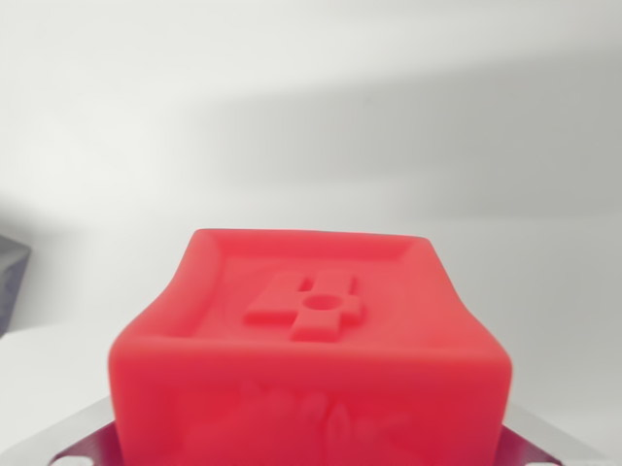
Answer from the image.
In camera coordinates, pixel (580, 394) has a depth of 27 cm.
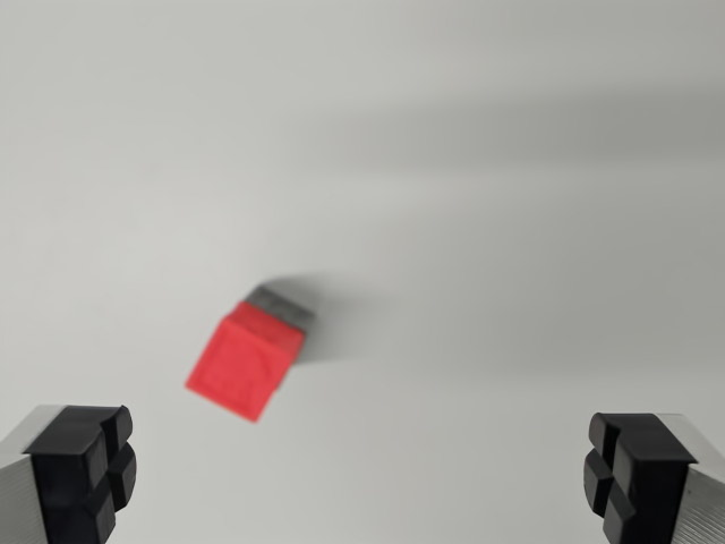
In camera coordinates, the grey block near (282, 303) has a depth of 47 cm.
